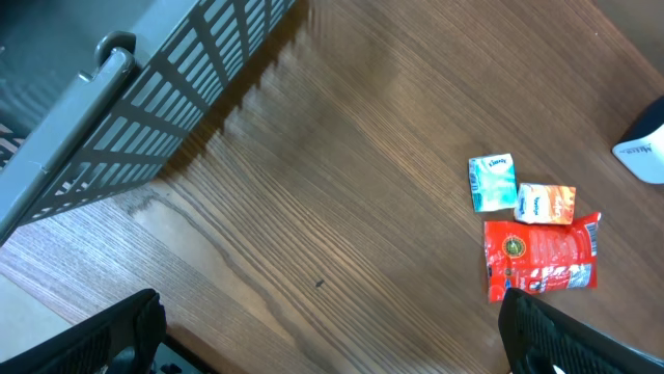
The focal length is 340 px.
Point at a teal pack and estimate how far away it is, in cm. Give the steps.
Pixel: (492, 175)
Opposite edges: (489, 156), (496, 209)
Span in pixels = √((496 - 489)² + (209 - 156)²) = 53 px
Real span ≈ 7.0 cm
Distance = focal length · real span / span in pixels = 340 · 7.0 / 53 = 44.9 cm
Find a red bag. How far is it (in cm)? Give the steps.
Pixel: (541, 256)
Opposite edges: (486, 262), (595, 253)
Span in pixels = √((595 - 486)² + (262 - 253)²) = 109 px
Real span ≈ 14.1 cm
Distance = focal length · real span / span in pixels = 340 · 14.1 / 109 = 44.0 cm
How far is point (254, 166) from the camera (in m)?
0.43
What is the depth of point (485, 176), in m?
0.44
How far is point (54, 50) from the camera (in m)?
0.39
